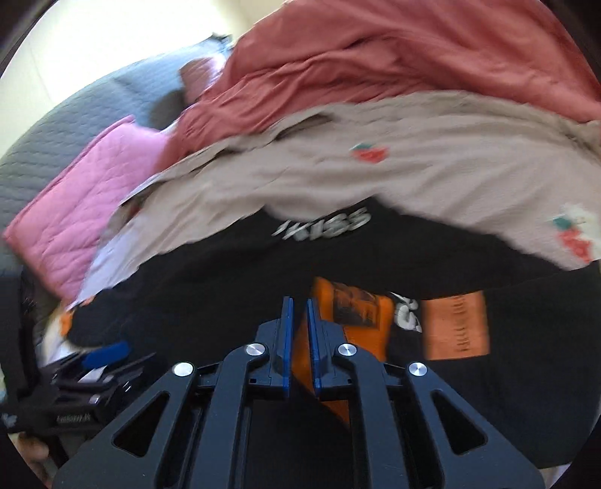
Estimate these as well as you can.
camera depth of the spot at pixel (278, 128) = 420 mm.
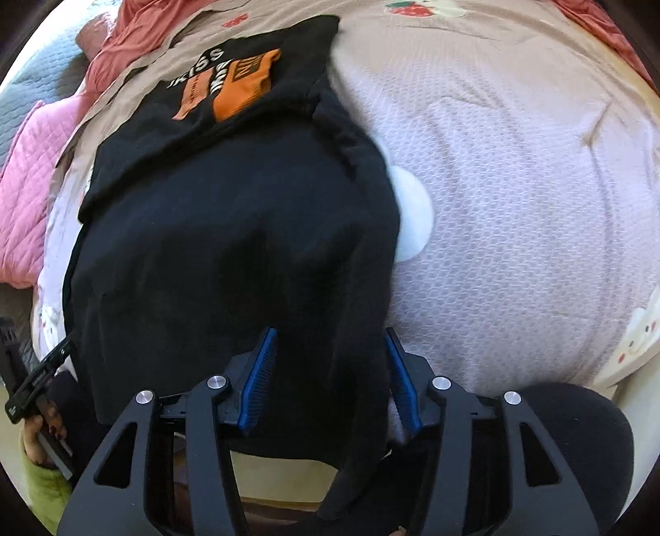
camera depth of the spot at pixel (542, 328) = 93 mm.
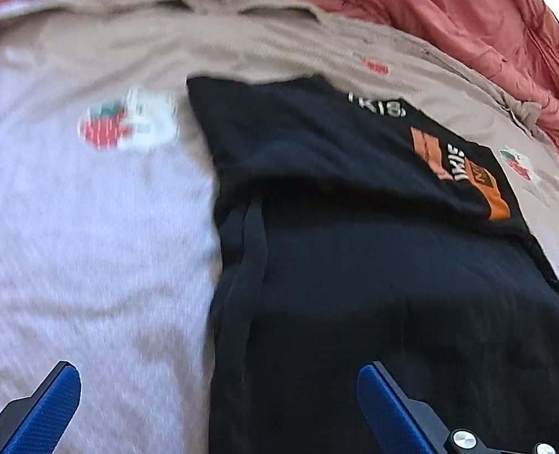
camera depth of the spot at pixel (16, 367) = 120 mm.
